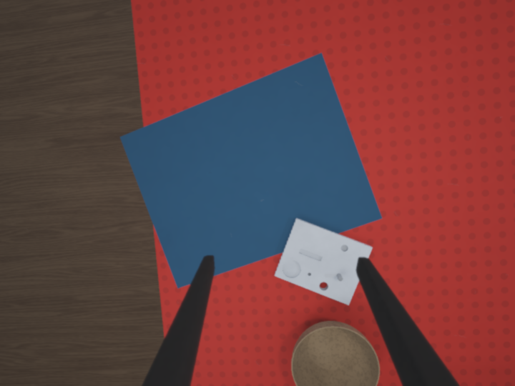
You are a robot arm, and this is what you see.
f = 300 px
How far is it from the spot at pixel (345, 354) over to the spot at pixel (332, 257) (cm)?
About 14.7 centimeters.
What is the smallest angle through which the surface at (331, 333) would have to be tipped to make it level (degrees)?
About 0°.
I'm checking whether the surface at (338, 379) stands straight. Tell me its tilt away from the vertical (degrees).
About 43°.
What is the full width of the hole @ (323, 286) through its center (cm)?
About 1.3 centimeters.
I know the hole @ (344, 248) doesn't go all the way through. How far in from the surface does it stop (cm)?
About 0.5 centimeters.
